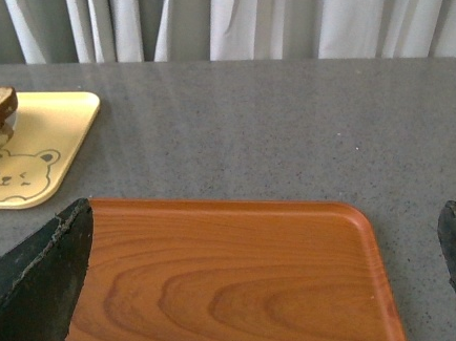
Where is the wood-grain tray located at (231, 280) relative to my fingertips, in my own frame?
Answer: 0.9 cm left / 23.1 cm down / 16.5 cm forward.
